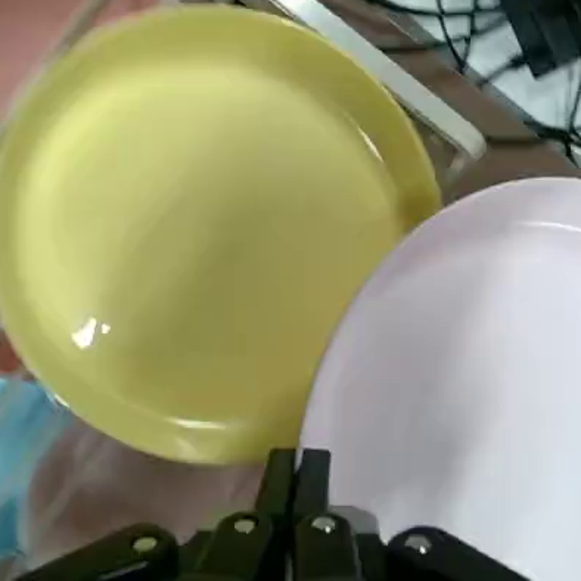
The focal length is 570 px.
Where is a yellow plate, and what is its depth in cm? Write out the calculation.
Location: (202, 182)
Edge pixels: (75, 411), (306, 30)
Size in pixels = √((306 − 75)² + (411 − 30)²) = 446 px
Actual size ≈ 17.6 cm
Depth = focal length × actual size ÷ size in pixels = 570 × 17.6 ÷ 446 = 22.5 cm
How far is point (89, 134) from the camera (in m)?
0.225
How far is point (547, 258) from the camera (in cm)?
21.3
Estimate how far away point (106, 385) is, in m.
0.224
